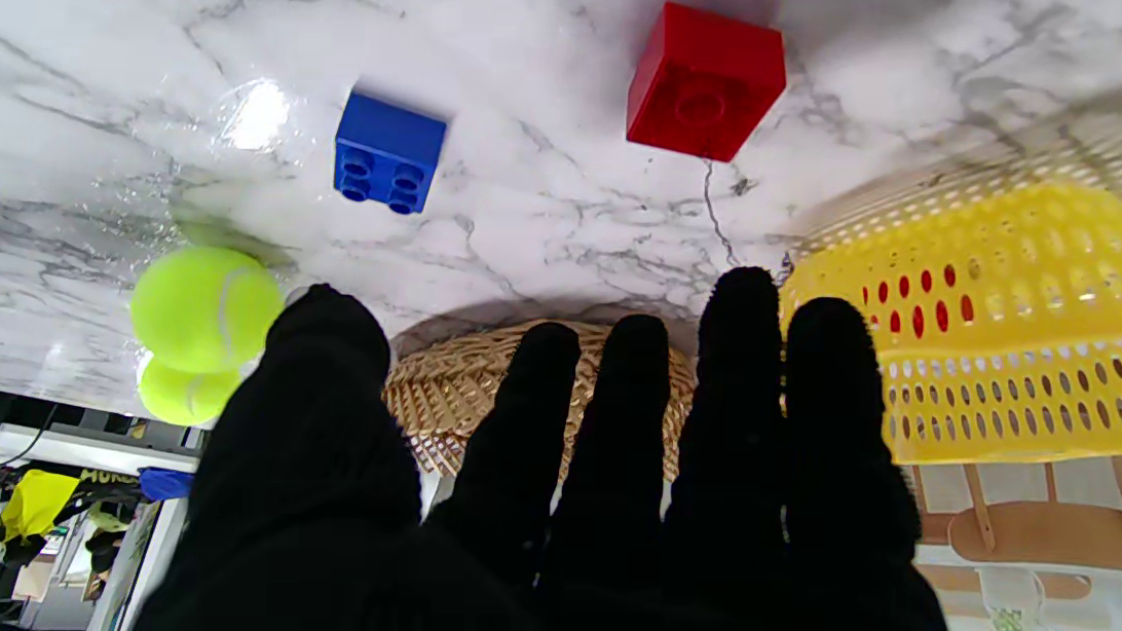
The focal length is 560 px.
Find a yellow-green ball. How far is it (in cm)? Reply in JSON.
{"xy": [204, 305], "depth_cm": 26.2}
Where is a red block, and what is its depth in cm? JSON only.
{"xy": [711, 72], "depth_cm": 13.3}
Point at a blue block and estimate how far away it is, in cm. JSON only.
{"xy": [386, 139], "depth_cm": 17.9}
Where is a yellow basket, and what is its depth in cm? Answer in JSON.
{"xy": [1062, 341], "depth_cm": 14.3}
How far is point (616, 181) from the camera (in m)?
0.213
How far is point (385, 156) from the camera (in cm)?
17.9
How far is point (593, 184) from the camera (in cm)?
21.6
